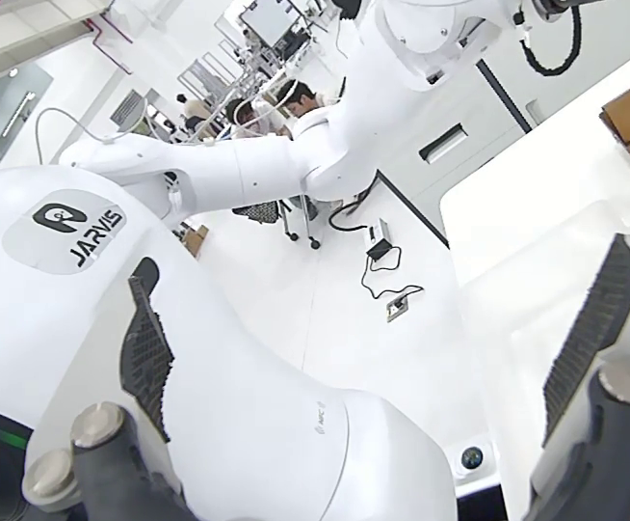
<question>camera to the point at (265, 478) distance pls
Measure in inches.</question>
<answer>Roughly 16.9 inches.</answer>
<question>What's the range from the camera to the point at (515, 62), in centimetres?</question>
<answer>It's about 98.2 centimetres away.</answer>
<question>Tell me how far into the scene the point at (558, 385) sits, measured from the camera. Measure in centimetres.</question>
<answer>It's about 8.3 centimetres away.</answer>
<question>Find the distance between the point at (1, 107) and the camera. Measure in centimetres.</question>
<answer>The point at (1, 107) sits about 575.9 centimetres away.</answer>
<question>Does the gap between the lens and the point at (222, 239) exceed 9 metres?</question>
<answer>No</answer>
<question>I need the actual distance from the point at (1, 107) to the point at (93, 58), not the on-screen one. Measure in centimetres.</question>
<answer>That's roughly 116.6 centimetres.</answer>
